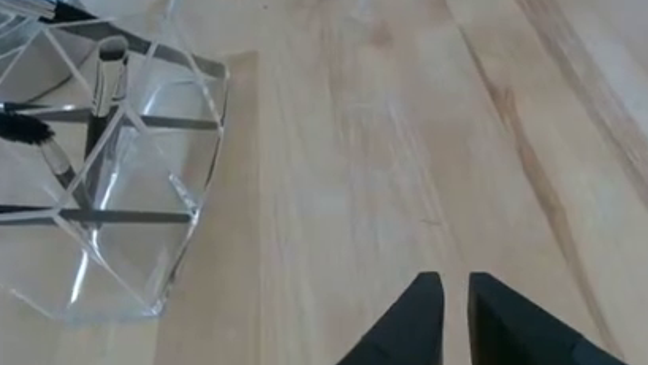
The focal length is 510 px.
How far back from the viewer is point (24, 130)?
0.156 meters

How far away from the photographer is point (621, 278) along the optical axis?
8.09 inches

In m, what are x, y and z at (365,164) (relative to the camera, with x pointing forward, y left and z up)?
(0.284, -0.023, 0.010)

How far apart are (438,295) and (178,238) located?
0.690ft

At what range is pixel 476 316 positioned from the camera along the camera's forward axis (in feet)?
0.292

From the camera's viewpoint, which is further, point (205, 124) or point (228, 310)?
point (205, 124)

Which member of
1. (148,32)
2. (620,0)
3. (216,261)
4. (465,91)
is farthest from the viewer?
(148,32)

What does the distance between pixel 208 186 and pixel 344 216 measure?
3.28 inches

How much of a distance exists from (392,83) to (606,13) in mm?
158

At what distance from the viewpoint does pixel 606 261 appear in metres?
0.213

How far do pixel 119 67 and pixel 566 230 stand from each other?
197 millimetres

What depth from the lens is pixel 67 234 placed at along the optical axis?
29.7 centimetres

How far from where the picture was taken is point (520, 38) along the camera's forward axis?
33.0 centimetres

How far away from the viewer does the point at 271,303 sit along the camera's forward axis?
23.8cm

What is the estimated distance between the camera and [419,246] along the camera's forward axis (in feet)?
0.790

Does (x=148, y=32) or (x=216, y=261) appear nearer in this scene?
(x=216, y=261)

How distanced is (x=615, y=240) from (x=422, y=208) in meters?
0.093

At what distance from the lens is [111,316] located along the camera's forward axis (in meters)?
0.254

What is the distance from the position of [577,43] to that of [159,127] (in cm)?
27.2

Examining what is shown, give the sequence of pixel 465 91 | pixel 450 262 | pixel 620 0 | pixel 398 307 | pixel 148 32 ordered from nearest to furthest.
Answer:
1. pixel 398 307
2. pixel 450 262
3. pixel 465 91
4. pixel 620 0
5. pixel 148 32

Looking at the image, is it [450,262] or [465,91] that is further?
[465,91]

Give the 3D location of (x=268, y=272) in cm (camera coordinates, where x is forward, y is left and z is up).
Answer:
(25.1, 2.6, -4.3)

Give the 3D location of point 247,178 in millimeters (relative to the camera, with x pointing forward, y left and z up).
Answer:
(295, 41, 2)
